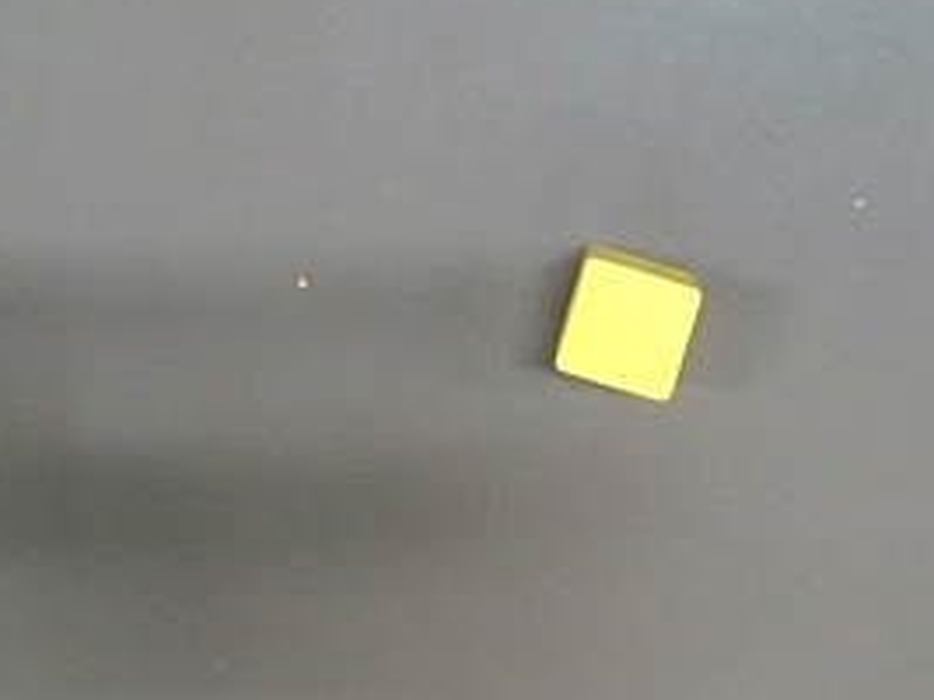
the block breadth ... 0.049 metres.
